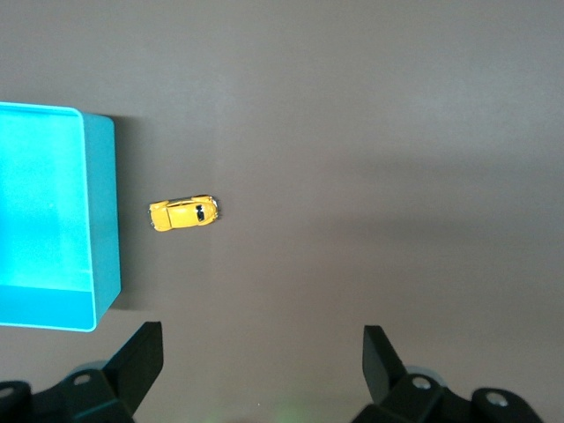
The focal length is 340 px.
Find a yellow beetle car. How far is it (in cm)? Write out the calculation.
Position in the image: (198, 211)
Edge pixels: (151, 217), (218, 207)
Size in the image = √((218 - 151)² + (217 - 207)²) = 68 px
True size ≈ 10.8 cm
Distance = focal length × true size / size in the image = 340 × 10.8 / 68 = 54.0 cm
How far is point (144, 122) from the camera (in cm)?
52.8
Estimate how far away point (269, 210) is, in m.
0.560
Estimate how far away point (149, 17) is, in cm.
49.2
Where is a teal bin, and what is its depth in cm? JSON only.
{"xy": [59, 248], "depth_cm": 57.9}
